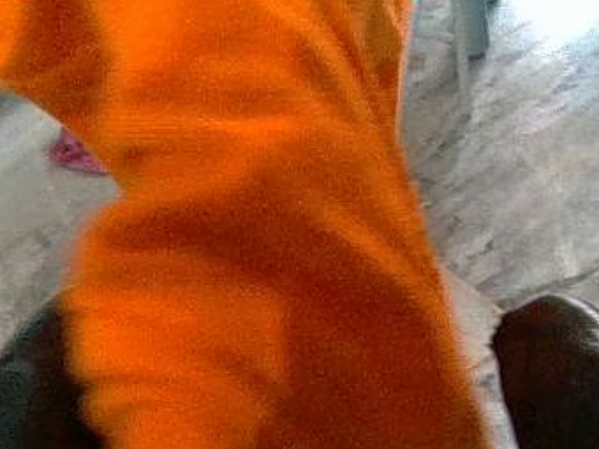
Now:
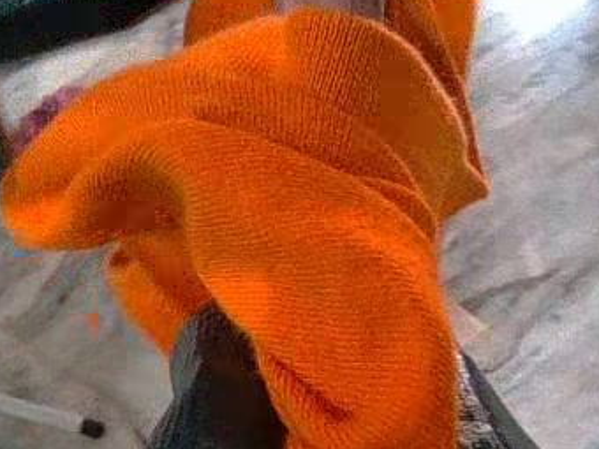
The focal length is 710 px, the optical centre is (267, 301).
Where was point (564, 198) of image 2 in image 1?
out of view
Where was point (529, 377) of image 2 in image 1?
hidden
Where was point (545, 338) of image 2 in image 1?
hidden
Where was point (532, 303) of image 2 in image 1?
hidden
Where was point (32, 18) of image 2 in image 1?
moved
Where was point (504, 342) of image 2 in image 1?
hidden
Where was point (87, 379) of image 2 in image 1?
hidden
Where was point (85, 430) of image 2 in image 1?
hidden
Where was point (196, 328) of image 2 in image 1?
on the gripper
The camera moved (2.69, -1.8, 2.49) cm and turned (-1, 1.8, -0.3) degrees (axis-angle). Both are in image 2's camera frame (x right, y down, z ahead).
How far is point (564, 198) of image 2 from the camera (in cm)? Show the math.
Same point in image 1: out of view, so can't triangulate
Estimated depth ≈ 119.0 cm
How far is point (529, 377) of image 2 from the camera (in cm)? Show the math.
Same point in image 1: hidden, so can't triangulate
Estimated depth ≈ 97.4 cm
